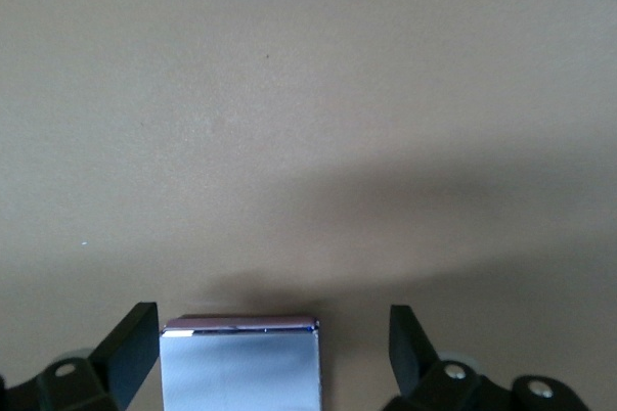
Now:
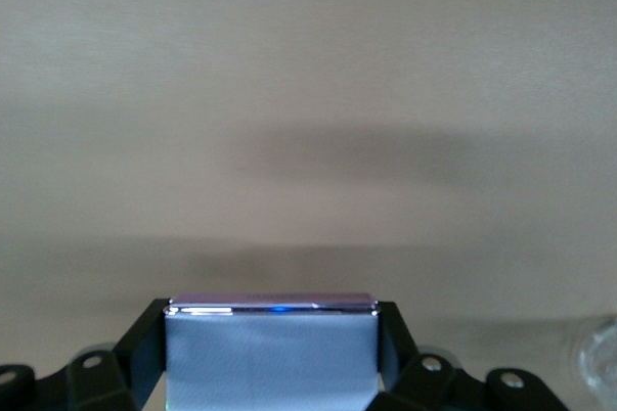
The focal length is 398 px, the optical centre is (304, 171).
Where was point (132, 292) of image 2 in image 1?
out of view
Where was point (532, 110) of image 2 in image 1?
out of view
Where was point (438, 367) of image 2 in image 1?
on the gripper
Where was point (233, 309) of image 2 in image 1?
moved
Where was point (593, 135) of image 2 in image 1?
out of view
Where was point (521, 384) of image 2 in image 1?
on the gripper
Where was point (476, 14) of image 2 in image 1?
out of view
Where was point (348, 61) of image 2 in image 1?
out of view
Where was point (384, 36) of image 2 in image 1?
out of view
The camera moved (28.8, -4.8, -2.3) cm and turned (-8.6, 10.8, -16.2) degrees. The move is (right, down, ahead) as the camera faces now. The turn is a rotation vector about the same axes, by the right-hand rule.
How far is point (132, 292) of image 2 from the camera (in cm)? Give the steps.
Match in image 1: out of view, so can't triangulate
Estimated depth: about 23.2 cm
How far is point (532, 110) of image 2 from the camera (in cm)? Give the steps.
Match in image 1: out of view, so can't triangulate
Estimated depth: about 22.5 cm
